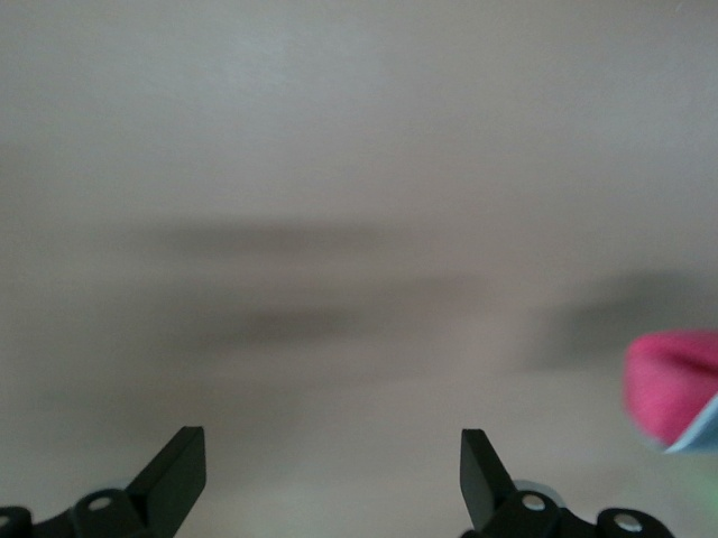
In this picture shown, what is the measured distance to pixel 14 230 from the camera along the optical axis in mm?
383

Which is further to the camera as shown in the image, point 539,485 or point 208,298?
point 539,485

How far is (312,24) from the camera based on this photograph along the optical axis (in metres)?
0.379

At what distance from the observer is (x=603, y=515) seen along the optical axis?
0.100 meters

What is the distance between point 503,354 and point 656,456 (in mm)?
347

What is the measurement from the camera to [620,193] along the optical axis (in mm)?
494

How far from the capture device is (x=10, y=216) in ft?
1.243

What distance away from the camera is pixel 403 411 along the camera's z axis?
0.532 m

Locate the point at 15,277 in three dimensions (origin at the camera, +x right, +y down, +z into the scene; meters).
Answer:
(-0.319, 0.003, 0.395)

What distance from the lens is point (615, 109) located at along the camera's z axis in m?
0.460

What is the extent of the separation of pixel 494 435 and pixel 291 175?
16.66 inches

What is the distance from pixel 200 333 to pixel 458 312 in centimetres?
28.4

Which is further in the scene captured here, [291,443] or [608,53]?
[291,443]

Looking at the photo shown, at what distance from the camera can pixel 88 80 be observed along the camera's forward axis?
0.358 m

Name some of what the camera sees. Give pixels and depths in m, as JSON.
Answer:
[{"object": "towel", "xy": [673, 398], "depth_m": 0.377}]

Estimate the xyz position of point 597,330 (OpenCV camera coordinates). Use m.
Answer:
(0.300, 0.072, 0.552)

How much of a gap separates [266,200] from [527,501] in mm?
364

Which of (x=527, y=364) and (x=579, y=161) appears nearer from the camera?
(x=579, y=161)
